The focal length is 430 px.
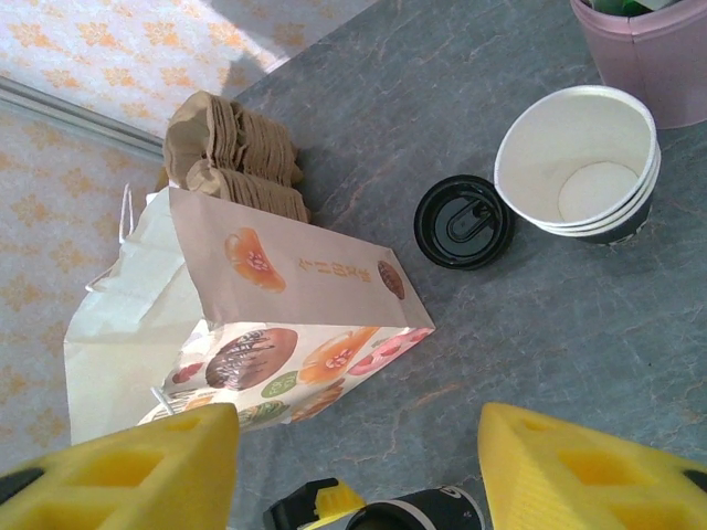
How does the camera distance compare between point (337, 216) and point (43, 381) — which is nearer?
point (337, 216)

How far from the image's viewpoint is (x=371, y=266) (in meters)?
0.435

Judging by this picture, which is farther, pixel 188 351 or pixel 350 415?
pixel 350 415

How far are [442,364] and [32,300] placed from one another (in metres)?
0.677

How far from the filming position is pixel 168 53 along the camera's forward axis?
675 millimetres

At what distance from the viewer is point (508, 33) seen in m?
0.456

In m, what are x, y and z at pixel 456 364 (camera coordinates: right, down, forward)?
(0.100, 0.105, 0.435)

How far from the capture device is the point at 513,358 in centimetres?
40.2

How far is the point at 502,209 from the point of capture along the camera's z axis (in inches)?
15.15

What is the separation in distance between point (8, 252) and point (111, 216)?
0.178m

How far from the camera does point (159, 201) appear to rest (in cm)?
31.2

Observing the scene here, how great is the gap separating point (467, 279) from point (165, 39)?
573 millimetres

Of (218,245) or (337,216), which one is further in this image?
(337,216)

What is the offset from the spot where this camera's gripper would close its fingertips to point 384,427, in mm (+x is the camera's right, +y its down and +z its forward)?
(30, 149, 384)

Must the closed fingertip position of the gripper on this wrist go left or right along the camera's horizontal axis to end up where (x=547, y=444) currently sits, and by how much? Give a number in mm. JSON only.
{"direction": "right", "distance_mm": 31}

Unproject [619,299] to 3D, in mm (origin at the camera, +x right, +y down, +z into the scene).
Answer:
(216, 32, 354)

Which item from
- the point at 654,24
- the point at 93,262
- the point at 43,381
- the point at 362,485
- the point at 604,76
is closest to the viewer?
the point at 654,24

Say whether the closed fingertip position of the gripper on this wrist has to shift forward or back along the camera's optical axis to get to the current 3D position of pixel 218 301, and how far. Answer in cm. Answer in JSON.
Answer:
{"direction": "forward", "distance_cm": 17.2}

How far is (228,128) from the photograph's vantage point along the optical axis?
505mm

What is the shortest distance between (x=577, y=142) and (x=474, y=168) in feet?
0.494

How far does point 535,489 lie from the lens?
6.6 cm

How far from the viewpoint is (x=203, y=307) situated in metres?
0.255

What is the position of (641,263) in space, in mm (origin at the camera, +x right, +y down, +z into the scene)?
(231, 2, 349)

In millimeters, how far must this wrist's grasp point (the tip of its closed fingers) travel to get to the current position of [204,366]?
218

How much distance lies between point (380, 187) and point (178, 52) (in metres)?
0.415

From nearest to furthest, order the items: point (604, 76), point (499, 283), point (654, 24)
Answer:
point (654, 24) < point (604, 76) < point (499, 283)

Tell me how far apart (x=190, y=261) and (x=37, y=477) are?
0.721 ft
